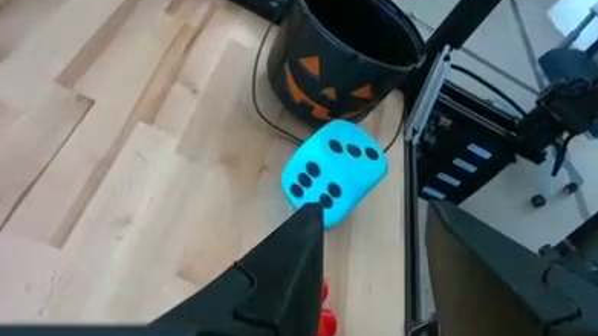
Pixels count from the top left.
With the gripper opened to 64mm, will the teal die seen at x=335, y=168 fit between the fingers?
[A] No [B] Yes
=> [A]
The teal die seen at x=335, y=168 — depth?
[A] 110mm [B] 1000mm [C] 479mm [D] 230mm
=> [C]
